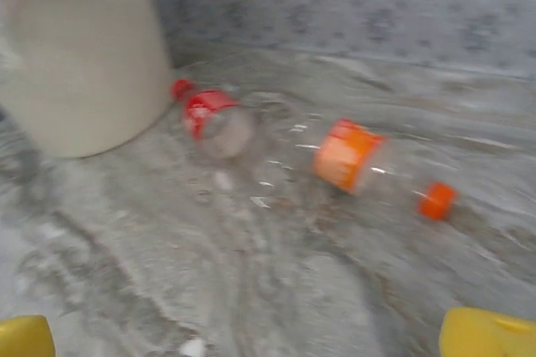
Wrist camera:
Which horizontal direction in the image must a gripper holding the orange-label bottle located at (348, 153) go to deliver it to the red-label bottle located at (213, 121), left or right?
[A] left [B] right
[A]
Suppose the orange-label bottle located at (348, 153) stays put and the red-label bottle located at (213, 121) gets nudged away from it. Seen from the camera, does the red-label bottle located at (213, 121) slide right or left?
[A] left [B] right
[A]
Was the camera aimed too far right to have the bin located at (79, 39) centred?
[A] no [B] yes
[B]
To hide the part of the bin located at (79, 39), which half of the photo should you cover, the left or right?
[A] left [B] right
[A]
